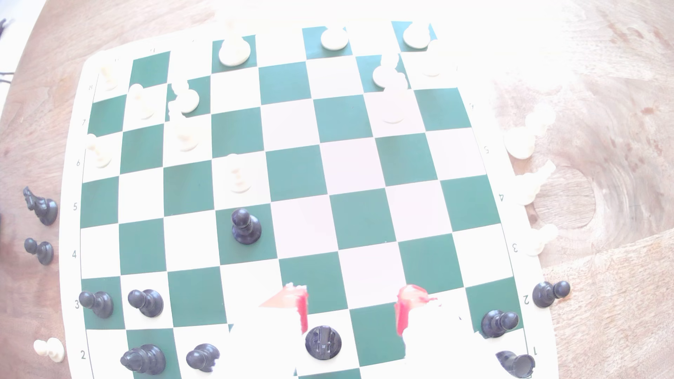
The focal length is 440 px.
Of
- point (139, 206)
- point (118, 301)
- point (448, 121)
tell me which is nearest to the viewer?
point (118, 301)

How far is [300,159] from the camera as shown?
0.919 feet

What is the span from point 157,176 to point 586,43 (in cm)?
40.9

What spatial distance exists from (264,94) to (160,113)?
0.261 feet

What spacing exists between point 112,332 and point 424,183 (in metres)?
0.23

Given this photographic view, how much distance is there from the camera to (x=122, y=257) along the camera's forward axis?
0.24m

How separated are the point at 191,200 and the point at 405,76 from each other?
17.7cm

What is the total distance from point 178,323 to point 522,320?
22.1 centimetres

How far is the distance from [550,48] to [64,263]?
17.56 inches

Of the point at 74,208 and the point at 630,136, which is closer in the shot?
the point at 74,208

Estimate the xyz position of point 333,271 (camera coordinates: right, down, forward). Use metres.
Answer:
(-0.012, 0.044, 0.258)

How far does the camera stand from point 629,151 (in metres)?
0.32

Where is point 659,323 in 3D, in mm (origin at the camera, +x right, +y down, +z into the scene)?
(266, 109, 265)

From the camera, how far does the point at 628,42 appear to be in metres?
0.37

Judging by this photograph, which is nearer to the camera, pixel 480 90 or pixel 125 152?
pixel 125 152

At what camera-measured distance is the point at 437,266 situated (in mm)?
265

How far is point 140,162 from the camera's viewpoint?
0.27m

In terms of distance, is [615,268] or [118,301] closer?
[118,301]

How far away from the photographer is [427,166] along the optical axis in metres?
0.29

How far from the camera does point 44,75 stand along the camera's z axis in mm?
285

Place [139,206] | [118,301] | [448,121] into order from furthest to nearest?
[448,121] > [139,206] > [118,301]

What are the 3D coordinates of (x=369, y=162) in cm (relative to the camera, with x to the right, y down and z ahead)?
(1.0, -2.4, 28.4)

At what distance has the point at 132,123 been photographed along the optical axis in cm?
27.7
